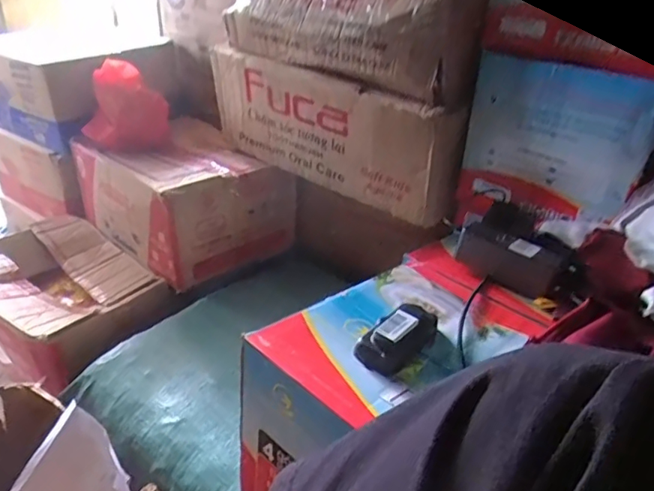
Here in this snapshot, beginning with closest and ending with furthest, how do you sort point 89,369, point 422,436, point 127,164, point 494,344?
point 422,436 → point 494,344 → point 89,369 → point 127,164

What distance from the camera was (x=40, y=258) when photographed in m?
1.337

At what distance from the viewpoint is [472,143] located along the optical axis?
0.968 m

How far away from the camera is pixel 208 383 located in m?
0.888

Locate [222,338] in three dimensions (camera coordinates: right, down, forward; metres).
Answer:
(-0.198, 0.177, 1.016)

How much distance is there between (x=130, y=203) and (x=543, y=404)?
118.1 centimetres

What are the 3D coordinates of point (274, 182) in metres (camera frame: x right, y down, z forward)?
(-0.123, -0.147, 1.262)

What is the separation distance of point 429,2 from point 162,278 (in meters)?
0.784

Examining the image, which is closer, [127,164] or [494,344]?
[494,344]

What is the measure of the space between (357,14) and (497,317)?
0.683 metres

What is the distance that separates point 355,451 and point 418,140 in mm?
827

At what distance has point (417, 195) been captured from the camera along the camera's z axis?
3.555ft

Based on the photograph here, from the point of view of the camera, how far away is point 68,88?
1334 mm

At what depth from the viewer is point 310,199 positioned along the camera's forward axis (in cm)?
128.0

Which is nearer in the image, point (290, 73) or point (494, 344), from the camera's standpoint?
point (494, 344)

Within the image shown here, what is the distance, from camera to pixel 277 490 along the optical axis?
0.953 ft

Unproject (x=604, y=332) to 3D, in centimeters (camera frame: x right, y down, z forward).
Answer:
(30.1, 9.5, 58.2)

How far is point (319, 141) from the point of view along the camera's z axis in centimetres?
117.1

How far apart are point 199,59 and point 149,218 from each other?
2.187 ft

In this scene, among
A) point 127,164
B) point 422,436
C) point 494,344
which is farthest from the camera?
point 127,164

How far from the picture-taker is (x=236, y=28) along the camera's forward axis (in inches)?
47.84

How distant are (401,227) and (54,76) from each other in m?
0.926

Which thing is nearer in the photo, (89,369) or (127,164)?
(89,369)
